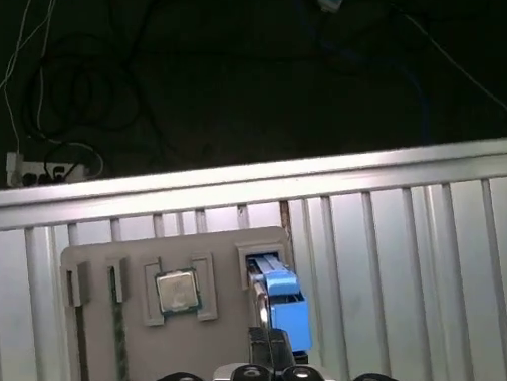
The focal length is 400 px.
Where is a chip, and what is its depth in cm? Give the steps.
Pixel: (176, 292)
Endpoints: (175, 272), (179, 311)
Apparent size = √((179 − 175)² + (311 − 272)²) = 39 px
Real size ≈ 3.5 cm
Distance from the camera = focal length × real size ÷ apparent size = 400 × 3.5 ÷ 39 = 35.9 cm
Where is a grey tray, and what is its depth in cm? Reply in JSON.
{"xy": [128, 342], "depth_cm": 35.7}
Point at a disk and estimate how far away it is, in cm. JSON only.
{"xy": [282, 305], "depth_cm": 21.5}
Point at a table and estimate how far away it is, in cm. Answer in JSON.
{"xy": [424, 246], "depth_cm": 38.2}
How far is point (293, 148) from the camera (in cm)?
122.7
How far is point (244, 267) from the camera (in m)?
0.330
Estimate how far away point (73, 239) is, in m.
0.371
